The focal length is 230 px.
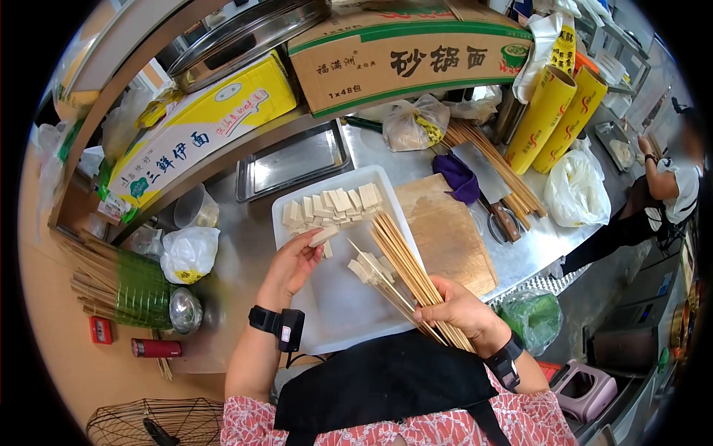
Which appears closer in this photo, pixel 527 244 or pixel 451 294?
pixel 451 294

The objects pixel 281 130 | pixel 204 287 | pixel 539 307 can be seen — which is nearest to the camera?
pixel 281 130

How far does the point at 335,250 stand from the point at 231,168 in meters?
0.526

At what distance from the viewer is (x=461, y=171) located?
574mm

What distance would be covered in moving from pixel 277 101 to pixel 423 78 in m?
0.264

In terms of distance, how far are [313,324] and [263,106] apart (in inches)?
17.99

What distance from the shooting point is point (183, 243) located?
1.590ft

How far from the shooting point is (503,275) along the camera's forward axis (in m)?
0.508

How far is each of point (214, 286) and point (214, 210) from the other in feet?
0.845

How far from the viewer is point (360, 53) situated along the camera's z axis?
0.265m

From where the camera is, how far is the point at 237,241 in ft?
2.203

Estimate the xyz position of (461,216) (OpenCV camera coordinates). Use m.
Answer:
(0.242, -0.030, 0.545)

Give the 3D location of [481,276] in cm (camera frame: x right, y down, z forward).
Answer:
(27.6, 11.5, 48.7)

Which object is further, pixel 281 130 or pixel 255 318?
pixel 281 130

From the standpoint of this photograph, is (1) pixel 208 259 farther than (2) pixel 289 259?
Yes

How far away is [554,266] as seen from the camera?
21.50 inches

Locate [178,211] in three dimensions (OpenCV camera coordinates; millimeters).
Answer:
(-638, -60, 583)

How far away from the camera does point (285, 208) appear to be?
0.508m

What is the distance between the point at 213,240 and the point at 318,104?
0.533 metres

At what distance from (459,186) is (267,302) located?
516mm

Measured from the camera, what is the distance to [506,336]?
0.829 feet

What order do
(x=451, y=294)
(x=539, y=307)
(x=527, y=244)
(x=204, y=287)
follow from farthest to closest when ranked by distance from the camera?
(x=539, y=307) > (x=204, y=287) > (x=527, y=244) > (x=451, y=294)

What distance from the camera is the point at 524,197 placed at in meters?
0.549
